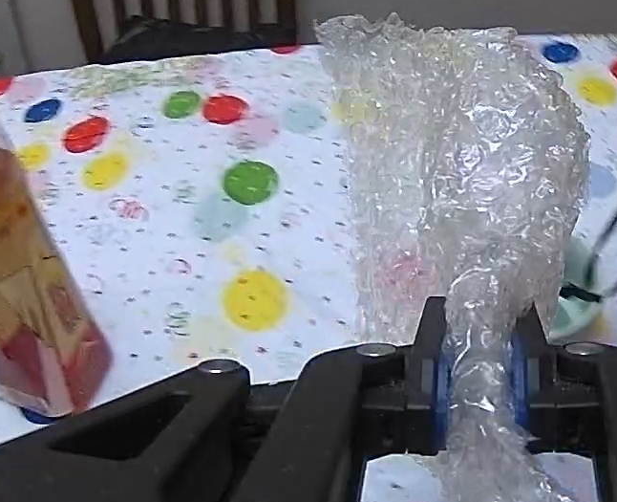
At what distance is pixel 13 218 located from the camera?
31.1 centimetres

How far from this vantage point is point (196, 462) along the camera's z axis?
0.262 ft

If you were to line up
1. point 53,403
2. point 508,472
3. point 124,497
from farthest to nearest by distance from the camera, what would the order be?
point 53,403 → point 508,472 → point 124,497

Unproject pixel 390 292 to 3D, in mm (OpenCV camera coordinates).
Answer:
(17, 9, 153)

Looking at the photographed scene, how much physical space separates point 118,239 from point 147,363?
0.113 m

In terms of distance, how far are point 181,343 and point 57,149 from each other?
0.814ft

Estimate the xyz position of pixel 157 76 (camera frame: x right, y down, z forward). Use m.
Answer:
(-0.144, -0.155, 0.641)

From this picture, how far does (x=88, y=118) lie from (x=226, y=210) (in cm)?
19.6

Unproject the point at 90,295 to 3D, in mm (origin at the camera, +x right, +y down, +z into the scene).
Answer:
(-141, 32, 447)

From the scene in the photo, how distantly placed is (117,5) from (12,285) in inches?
40.88

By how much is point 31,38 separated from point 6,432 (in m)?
1.102

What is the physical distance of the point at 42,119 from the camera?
0.608m

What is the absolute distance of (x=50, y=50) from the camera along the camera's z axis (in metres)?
1.304

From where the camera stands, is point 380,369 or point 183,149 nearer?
point 380,369

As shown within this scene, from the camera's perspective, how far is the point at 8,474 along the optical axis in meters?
0.070

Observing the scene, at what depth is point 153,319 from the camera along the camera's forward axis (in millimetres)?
428

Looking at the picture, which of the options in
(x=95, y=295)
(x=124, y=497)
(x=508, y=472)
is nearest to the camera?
(x=124, y=497)

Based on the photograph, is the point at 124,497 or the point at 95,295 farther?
the point at 95,295

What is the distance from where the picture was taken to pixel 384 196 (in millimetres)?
159

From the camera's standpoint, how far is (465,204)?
14.4cm

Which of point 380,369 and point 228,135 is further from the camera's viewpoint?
point 228,135

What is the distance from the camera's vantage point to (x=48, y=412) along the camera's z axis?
37.3 centimetres
